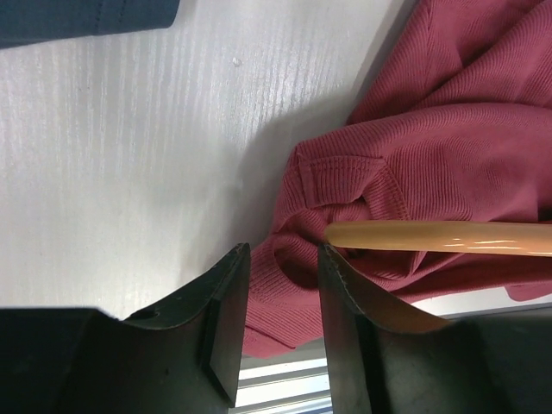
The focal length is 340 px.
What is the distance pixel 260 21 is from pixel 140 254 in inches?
4.92

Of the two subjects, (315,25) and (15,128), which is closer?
(15,128)

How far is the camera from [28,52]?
4.78 inches

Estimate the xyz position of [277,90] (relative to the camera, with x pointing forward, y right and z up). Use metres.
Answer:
(0.158, -0.001, 0.055)

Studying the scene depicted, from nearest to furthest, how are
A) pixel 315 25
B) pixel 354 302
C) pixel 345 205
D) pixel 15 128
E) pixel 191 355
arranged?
pixel 191 355, pixel 354 302, pixel 15 128, pixel 315 25, pixel 345 205

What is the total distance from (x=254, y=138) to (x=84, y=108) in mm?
73

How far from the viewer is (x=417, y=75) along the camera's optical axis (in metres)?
0.163

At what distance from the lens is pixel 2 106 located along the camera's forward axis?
12.6cm

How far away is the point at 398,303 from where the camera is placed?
8.3 cm

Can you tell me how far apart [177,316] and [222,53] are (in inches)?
4.53

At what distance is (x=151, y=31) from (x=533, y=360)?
0.150m

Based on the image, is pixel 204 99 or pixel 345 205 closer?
pixel 204 99

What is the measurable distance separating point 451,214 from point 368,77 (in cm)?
8.3

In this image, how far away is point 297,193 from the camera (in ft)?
0.495

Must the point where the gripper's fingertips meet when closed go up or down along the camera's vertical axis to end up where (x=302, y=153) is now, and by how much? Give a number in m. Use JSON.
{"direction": "up", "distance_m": 0.043}

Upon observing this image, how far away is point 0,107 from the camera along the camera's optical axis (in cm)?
12.6

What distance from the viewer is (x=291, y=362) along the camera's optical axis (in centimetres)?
25.3

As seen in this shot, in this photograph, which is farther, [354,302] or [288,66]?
[288,66]

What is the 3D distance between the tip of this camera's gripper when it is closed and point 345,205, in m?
0.044

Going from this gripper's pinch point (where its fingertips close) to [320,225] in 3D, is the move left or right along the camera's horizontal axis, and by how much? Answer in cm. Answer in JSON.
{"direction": "right", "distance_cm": 1.9}

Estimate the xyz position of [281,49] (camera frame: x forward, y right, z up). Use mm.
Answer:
(151, 1, 71)

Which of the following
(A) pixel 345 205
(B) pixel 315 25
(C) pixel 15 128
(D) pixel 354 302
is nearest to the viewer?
(D) pixel 354 302

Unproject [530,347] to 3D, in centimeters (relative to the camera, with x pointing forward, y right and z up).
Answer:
(3.1, 2.4, -1.3)

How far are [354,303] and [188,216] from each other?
112 mm

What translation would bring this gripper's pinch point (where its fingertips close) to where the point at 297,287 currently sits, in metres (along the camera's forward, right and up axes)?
(0.005, 0.007, -0.018)

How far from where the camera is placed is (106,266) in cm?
16.9

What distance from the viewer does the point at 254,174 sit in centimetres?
17.4
